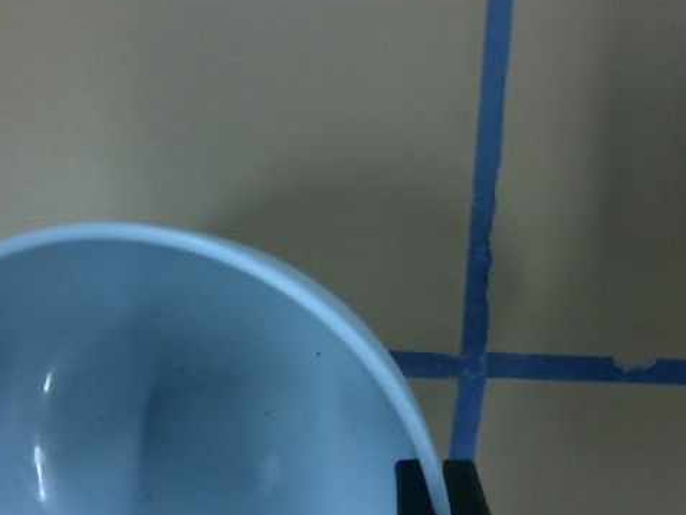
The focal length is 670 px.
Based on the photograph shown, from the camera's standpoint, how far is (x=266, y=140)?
0.249m

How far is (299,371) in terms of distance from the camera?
0.187 metres

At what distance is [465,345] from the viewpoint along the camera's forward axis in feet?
0.829

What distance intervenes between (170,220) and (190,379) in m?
0.080

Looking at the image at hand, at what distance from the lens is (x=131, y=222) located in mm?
251

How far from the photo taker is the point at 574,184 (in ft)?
0.821

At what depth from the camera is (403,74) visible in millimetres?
248

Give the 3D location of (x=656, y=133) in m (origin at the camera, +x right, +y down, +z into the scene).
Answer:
(0.120, -0.048, 0.250)

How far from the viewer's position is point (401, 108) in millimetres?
249

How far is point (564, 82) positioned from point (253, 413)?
16.6 cm

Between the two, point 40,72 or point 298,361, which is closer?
point 298,361

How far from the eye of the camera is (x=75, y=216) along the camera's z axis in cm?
25.1

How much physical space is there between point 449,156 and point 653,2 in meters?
0.098

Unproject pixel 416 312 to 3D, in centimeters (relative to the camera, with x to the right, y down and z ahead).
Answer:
(2.8, 2.1, 25.2)

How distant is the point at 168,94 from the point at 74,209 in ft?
0.179

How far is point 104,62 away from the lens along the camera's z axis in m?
0.248

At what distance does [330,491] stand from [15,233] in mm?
152

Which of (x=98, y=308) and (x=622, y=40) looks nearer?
(x=98, y=308)

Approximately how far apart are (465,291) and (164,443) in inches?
4.76

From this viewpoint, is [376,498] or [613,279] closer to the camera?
[376,498]

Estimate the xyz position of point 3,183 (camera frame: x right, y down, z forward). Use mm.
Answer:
(-123, -27, 250)
